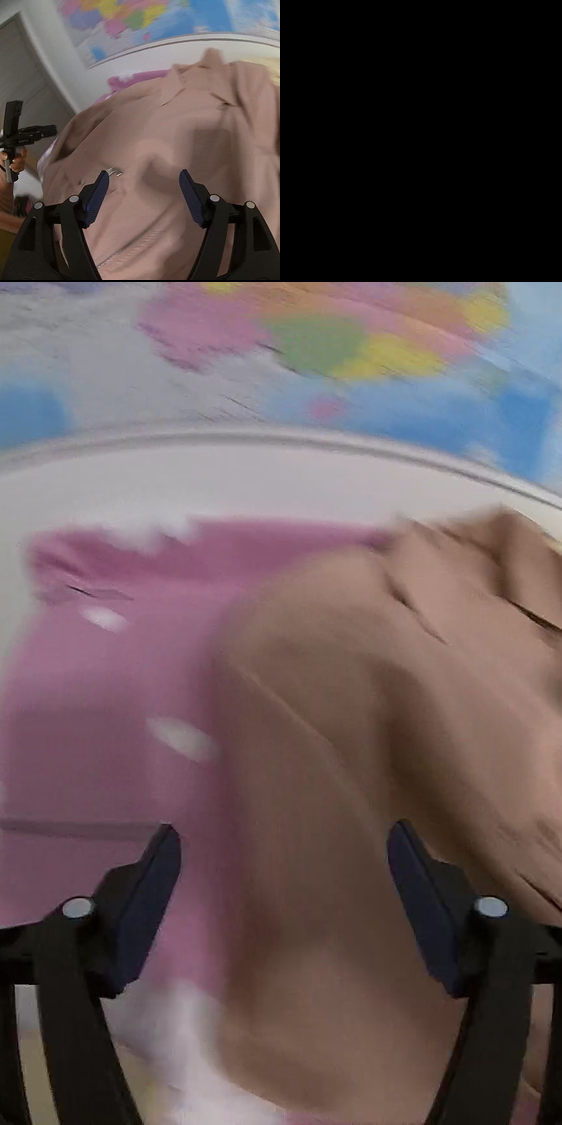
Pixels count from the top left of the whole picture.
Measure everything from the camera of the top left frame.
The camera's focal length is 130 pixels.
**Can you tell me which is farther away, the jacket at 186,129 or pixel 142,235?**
jacket at 186,129

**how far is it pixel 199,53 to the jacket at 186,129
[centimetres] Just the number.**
22.0

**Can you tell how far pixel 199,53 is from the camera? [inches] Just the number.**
10.8

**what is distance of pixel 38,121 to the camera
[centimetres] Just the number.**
114.2

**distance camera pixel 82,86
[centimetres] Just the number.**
88.7

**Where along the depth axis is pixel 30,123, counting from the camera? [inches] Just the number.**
42.3

